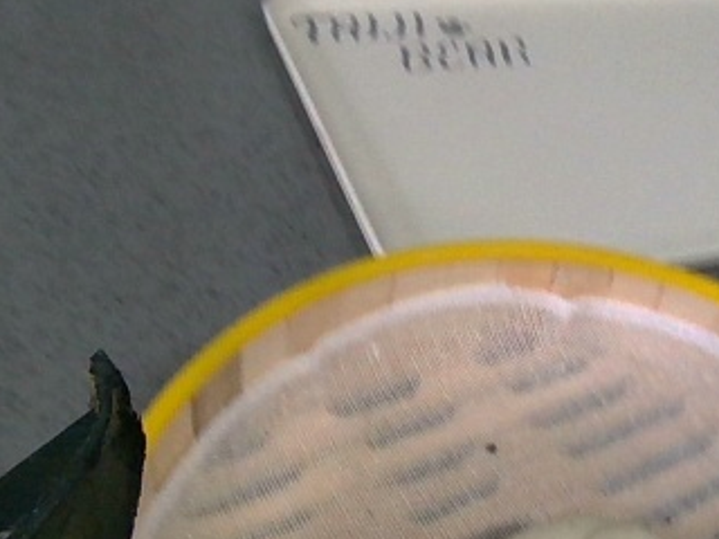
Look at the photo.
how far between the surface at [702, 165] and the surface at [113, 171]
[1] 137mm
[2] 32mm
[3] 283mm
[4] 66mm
[3] 283mm
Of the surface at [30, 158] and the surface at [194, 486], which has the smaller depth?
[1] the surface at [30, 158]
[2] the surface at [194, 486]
[2] the surface at [194, 486]
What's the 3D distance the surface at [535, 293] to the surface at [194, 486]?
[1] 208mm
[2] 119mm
[2] 119mm
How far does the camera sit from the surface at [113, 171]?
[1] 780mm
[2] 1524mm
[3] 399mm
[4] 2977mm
[3] 399mm
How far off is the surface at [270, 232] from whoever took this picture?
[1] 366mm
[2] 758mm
[1] 366mm
